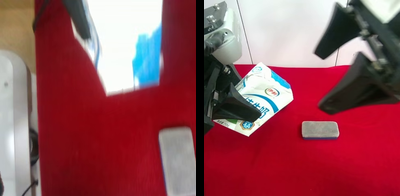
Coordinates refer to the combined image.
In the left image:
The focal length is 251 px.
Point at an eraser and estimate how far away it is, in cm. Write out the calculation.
Location: (179, 158)
Edges: (162, 165), (195, 160)
Span in pixels = √((195 − 162)² + (165 − 160)²) = 33 px
Actual span ≈ 5.5 cm
Distance from the camera = focal length × actual span / span in pixels = 251 × 5.5 / 33 = 41.8 cm
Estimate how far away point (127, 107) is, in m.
0.45
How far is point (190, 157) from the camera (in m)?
0.42
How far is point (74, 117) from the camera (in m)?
0.43
